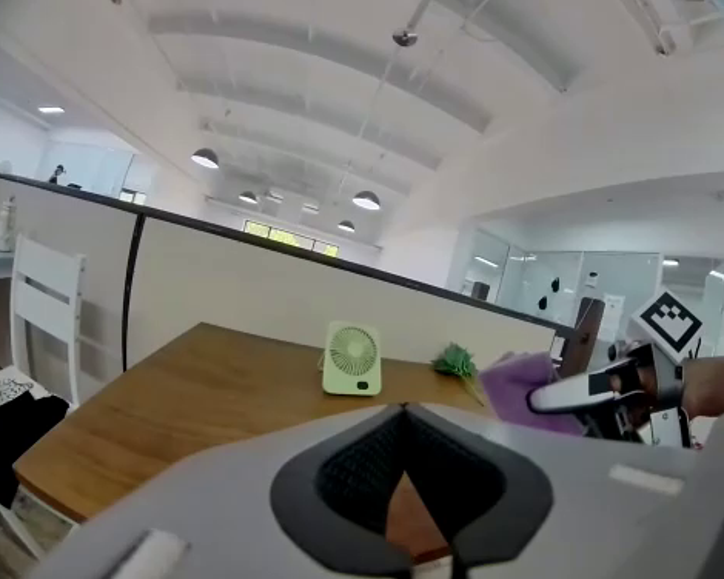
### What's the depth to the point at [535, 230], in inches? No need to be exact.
The camera is 138 inches from the point at [535, 230].

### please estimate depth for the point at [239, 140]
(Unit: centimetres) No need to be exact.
That's 451 centimetres.

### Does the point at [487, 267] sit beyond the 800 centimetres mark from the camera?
no

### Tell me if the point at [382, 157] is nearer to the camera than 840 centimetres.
yes

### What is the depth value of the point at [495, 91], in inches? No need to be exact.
The point at [495, 91] sits about 86 inches away.

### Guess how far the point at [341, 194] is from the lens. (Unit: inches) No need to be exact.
I'd estimate 234 inches.

